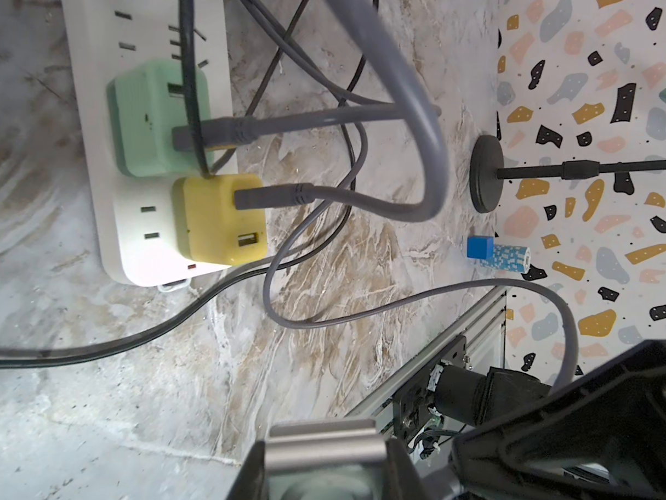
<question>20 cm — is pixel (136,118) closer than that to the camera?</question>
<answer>Yes.</answer>
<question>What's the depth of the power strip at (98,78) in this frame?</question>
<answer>~16.2 cm.</answer>
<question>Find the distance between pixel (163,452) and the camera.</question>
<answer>~23.2 cm.</answer>
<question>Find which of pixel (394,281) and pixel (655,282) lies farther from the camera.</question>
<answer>Pixel (655,282).</answer>
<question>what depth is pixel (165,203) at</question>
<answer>~18.8 cm.</answer>
